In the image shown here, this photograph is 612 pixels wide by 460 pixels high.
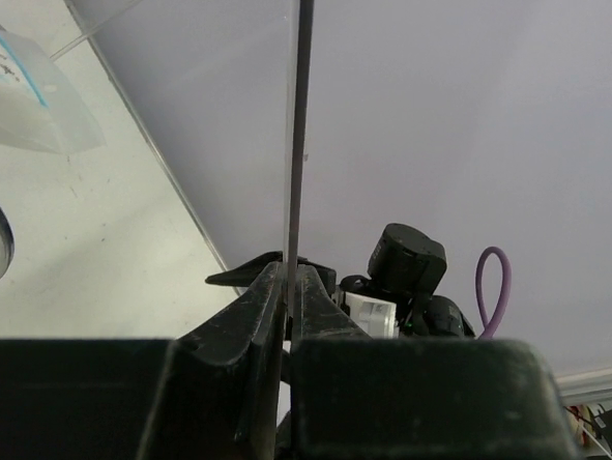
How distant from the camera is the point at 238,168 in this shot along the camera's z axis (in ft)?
2.393

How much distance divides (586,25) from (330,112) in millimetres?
365

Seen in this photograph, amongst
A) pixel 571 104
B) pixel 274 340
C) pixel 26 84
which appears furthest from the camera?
pixel 571 104

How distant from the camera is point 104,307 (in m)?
0.491

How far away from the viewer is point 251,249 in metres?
0.797

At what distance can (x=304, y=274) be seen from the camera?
13.0cm

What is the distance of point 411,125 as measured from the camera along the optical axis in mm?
639

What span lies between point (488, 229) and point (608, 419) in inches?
21.85

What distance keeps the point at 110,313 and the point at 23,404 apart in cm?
52.3

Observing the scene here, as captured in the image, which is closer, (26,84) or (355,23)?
(26,84)

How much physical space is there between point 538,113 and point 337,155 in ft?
1.014

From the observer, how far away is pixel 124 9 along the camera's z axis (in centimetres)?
65.2

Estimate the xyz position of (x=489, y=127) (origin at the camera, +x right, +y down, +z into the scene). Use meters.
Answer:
(0.280, -0.156, 0.617)

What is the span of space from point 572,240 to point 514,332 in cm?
20.4

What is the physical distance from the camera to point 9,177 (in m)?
0.438

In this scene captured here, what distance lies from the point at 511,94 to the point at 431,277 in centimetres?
34.8

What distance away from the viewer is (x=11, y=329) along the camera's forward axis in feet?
1.278

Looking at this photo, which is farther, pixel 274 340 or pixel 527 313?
pixel 527 313

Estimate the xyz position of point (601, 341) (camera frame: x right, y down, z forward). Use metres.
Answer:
(0.537, 0.202, 0.732)

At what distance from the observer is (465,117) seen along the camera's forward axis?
2.026 feet

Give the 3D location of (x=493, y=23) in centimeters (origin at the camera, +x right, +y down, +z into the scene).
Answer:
(26.0, -28.7, 55.7)

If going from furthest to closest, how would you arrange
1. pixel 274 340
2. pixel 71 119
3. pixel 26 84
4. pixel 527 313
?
pixel 527 313 > pixel 71 119 > pixel 26 84 > pixel 274 340

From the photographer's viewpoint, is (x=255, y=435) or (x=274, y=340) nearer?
(x=255, y=435)
